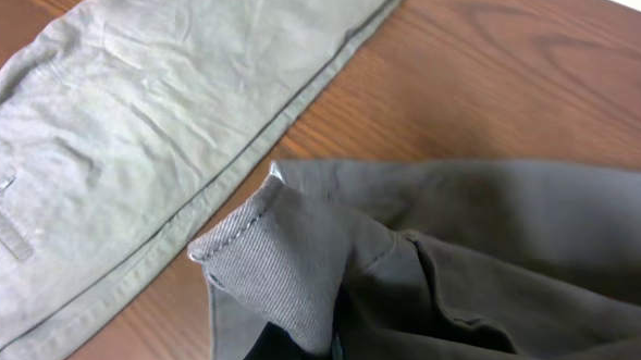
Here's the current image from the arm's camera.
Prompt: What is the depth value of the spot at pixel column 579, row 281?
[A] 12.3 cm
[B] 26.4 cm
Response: [B] 26.4 cm

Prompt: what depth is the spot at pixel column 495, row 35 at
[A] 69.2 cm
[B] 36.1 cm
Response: [B] 36.1 cm

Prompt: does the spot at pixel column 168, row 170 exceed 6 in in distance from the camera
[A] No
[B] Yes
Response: [B] Yes

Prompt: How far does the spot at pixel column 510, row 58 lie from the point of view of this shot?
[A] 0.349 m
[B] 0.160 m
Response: [A] 0.349 m

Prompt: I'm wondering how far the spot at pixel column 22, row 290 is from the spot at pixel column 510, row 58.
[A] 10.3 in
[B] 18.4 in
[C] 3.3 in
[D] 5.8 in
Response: [B] 18.4 in

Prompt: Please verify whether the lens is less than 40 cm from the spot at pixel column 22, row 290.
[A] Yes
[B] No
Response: [A] Yes

